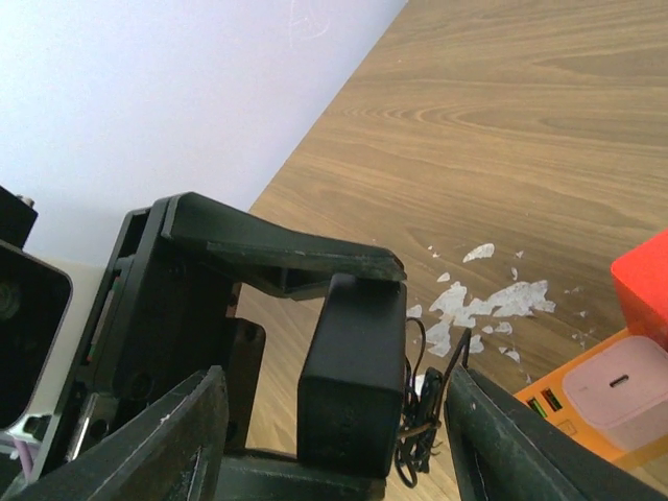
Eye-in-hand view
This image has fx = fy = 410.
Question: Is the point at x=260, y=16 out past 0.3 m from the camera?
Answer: yep

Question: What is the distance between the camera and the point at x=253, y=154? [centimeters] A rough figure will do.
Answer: Roughly 69 cm from the viewpoint.

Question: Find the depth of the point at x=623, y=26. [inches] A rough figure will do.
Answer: I'd estimate 14 in.

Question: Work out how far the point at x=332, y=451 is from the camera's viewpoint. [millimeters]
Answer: Somewhere near 108 mm.

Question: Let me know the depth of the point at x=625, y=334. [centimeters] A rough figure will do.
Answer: Around 21 cm.

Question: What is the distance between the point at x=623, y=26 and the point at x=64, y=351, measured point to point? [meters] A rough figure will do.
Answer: About 0.48 m apart.

